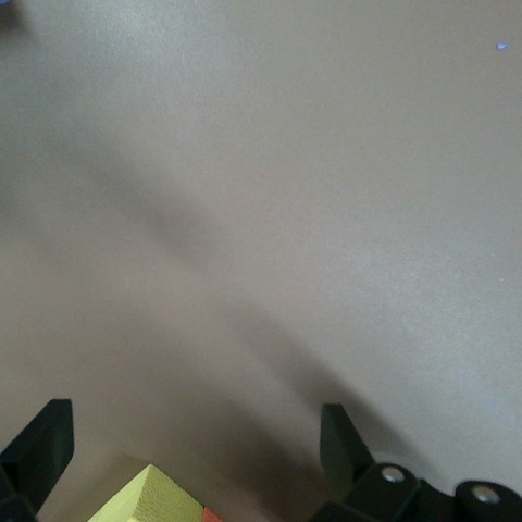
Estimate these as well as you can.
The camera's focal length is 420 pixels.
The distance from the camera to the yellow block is 31.2 cm.
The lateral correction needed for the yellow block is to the left.
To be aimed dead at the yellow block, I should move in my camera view down.
